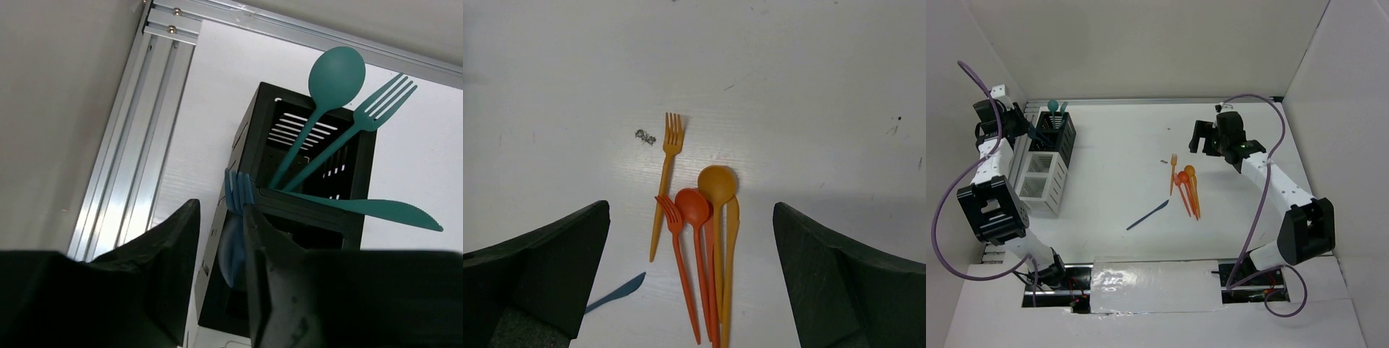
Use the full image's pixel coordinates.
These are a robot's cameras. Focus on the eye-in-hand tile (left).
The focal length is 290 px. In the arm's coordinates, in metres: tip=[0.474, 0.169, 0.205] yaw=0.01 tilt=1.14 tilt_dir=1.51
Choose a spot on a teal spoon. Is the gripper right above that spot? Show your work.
Teal spoon: pixel (337, 73)
Spot straight below the gripper: (203, 232)
Gap right in the image ≈ 0.085 m
Gap up in the image ≈ 0.103 m
Image right, in the arm's axes = (cos(yaw), sin(yaw)) = (cos(0.01), sin(0.01)) = (1.000, 0.010)
Image up, in the arm's axes = (-sin(yaw), cos(yaw)) = (-0.010, 1.000)
Move = gap right × image right + gap up × image up = 0.085 × (1.000, 0.010) + 0.103 × (-0.010, 1.000) = (0.084, 0.104) m
New position = tip + move = (0.474, 0.169) + (0.084, 0.104) = (0.558, 0.273) m
Length of the move = √(0.084² + 0.104²) = 0.134 m
Lined up (within 0.02 m)? 0.134 ≥ 0.02, so no
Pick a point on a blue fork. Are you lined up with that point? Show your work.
Blue fork: pixel (236, 189)
Spot straight below the gripper: (203, 232)
Gap right in the image ≈ 0.012 m
Gap up in the image ≈ 0.014 m
Image right, in the arm's axes = (cos(yaw), sin(yaw)) = (cos(0.01), sin(0.01)) = (1.000, 0.010)
Image up, in the arm's axes = (-sin(yaw), cos(yaw)) = (-0.010, 1.000)
Move = gap right × image right + gap up × image up = 0.012 × (1.000, 0.010) + 0.014 × (-0.010, 1.000) = (0.012, 0.014) m
New position = tip + move = (0.474, 0.169) + (0.012, 0.014) = (0.486, 0.183) m
Length of the move = √(0.012² + 0.014²) = 0.018 m
Lined up (within 0.02 m)? 0.018 < 0.02, so yes
